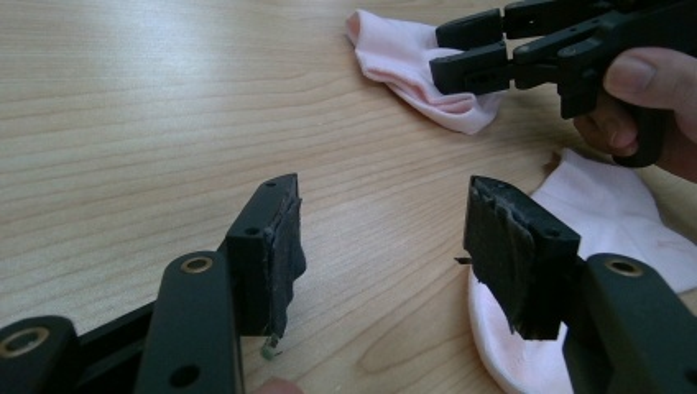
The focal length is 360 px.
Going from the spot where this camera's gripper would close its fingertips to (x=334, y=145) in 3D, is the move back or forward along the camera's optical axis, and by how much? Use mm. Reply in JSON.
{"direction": "forward", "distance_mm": 43}

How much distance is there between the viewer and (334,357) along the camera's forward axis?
10.3 centimetres

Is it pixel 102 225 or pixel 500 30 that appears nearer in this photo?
pixel 102 225

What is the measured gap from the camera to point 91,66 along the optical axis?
0.439 feet

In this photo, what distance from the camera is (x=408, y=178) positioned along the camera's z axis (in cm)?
16.2

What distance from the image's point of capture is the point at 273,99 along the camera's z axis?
16.0 cm

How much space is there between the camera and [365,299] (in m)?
0.12

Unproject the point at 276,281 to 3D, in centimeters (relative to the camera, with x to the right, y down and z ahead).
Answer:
(-1.5, 1.8, 7.5)

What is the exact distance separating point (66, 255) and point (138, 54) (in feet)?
0.30

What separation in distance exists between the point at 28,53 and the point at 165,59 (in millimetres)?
44

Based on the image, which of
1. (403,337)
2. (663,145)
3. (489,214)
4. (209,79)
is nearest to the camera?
(489,214)

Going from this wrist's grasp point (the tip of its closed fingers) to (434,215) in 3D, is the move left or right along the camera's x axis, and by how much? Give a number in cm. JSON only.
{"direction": "right", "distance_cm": 2.7}

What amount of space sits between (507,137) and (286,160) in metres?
0.14

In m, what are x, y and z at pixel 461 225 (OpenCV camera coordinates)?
(0.049, 0.012, 0.156)

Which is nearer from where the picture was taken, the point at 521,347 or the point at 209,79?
the point at 521,347

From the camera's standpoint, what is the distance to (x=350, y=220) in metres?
0.14

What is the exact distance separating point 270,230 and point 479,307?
8.7cm

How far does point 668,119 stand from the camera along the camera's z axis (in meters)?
0.20

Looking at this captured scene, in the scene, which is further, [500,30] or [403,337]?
[500,30]

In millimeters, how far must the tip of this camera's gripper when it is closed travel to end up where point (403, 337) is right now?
39

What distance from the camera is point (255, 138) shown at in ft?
0.47

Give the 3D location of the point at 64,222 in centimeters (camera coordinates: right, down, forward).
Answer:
(-7.9, 0.7, 9.8)

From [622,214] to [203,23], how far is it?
0.814 feet

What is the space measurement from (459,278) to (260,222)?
9.2cm

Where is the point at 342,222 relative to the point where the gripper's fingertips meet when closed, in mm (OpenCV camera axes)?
(-12, 2, 20)

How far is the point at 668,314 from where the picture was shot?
5.5 cm

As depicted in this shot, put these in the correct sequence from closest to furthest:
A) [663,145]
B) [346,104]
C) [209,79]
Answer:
[209,79]
[346,104]
[663,145]
